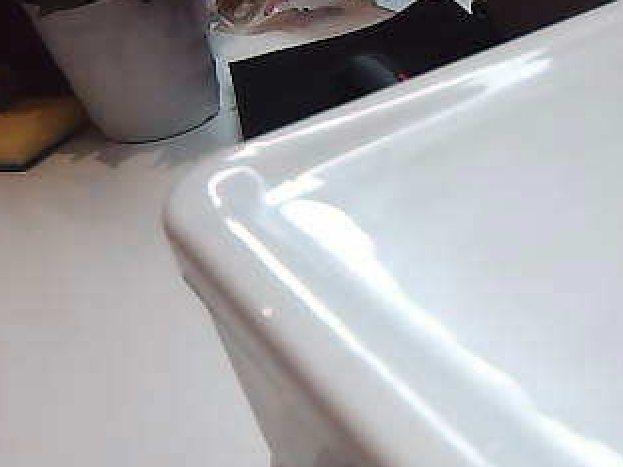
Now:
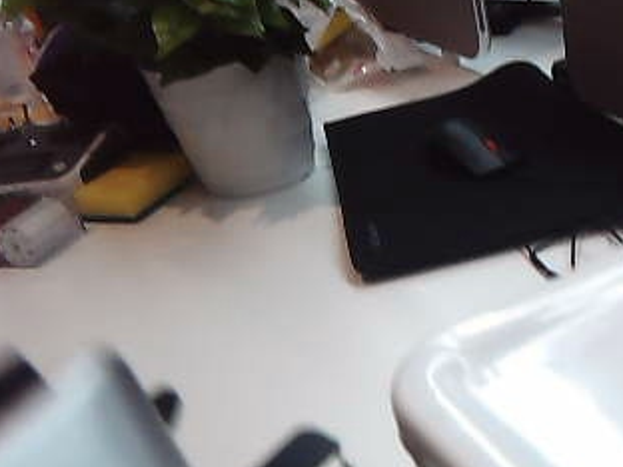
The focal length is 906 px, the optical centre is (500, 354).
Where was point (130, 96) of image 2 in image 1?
[16, 36]
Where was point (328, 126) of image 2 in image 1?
[233, 65]
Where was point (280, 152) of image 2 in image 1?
[179, 92]
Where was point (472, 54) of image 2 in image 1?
out of view
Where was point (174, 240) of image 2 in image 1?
[65, 187]
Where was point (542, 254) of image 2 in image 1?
hidden
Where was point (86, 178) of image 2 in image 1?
out of view
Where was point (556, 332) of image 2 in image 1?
[380, 143]
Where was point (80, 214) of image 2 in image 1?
out of view
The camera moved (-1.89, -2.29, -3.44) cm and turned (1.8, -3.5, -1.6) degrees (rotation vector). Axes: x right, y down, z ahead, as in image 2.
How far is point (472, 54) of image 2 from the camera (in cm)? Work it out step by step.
Match in image 1: out of view, so can't triangulate
Depth ~ 118.6 cm
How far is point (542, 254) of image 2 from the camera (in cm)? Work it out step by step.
Match in image 1: hidden, so can't triangulate
Depth ~ 72.8 cm
